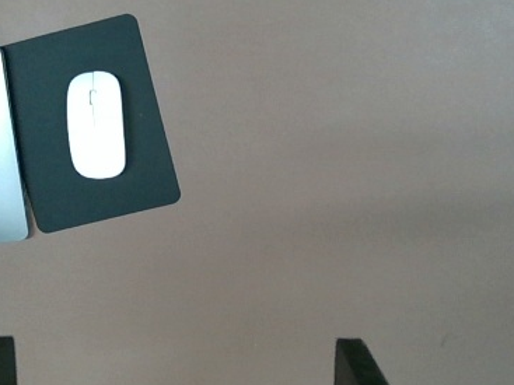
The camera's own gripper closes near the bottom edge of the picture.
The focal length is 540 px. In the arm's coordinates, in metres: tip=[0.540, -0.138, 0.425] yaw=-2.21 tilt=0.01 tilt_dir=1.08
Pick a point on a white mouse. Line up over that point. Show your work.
White mouse: pixel (94, 91)
Where the gripper would land: (205, 183)
Offset right in the image ≈ -0.112 m
Offset up in the image ≈ 0.100 m
Image right, in the arm's axes = (cos(yaw), sin(yaw)) = (cos(-2.21), sin(-2.21)) = (-0.597, -0.803)
Image up, in the arm's axes = (-sin(yaw), cos(yaw)) = (0.803, -0.597)
Move = offset right × image right + offset up × image up = -0.112 × (-0.597, -0.803) + 0.100 × (0.803, -0.597) = (0.147, 0.030) m
Target = tip + move = (0.540, -0.138) + (0.147, 0.030) = (0.687, -0.108) m
Distance to move = √(0.147² + 0.030²) = 0.150 m
Lined up before moving (within 0.02 m)? 0.150 ≥ 0.02, so no
